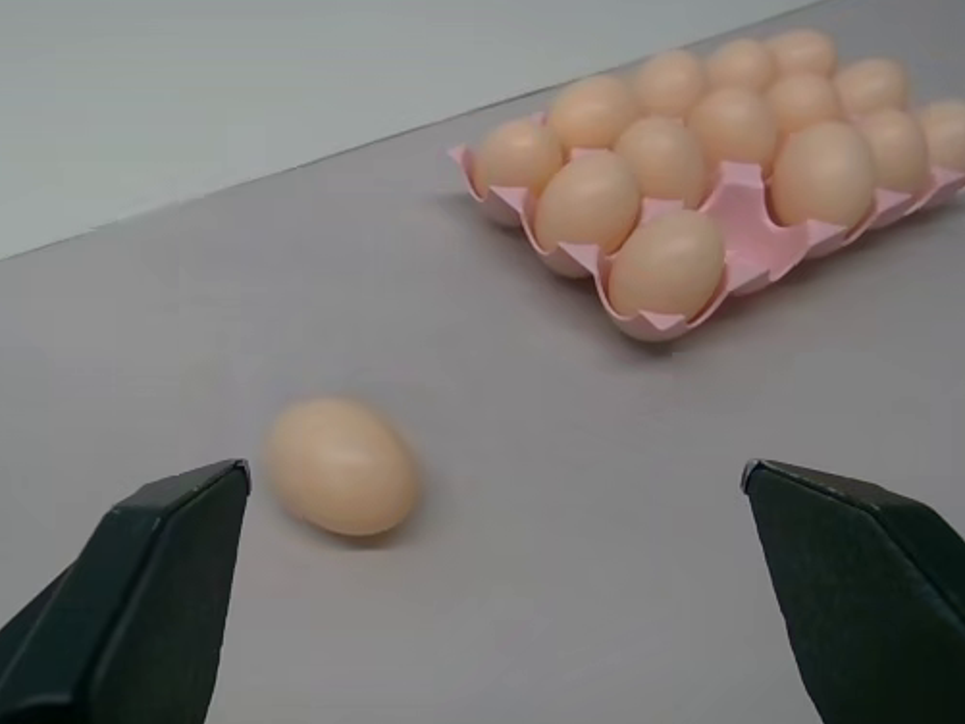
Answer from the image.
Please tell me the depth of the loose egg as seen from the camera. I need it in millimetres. The estimated depth of the loose egg from the camera is 212 millimetres.
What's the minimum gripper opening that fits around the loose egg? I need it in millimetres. Side to side, the width of the loose egg is about 43 millimetres.
